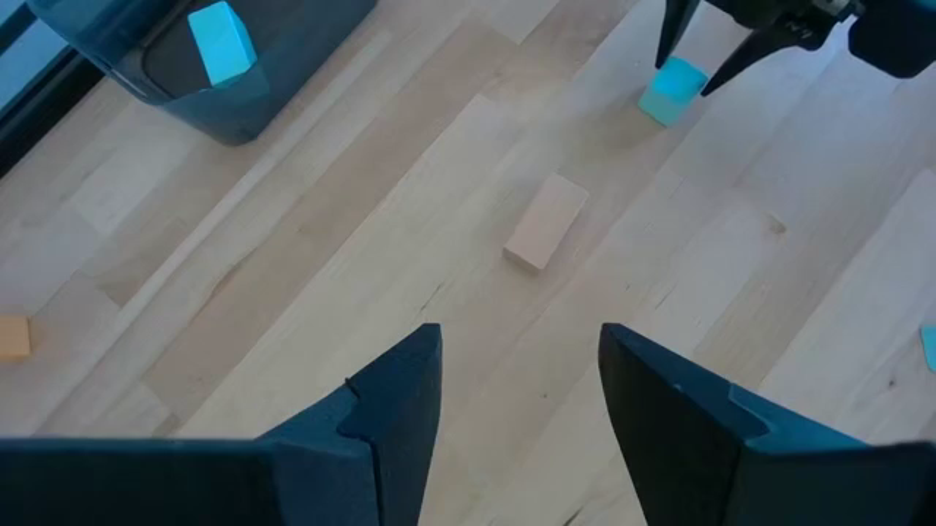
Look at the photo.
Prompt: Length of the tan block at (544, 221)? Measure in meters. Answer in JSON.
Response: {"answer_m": 0.065}

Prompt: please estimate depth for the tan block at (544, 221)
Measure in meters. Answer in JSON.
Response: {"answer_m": 0.315}

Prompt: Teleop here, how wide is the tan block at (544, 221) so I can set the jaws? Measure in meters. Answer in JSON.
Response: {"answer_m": 0.031}

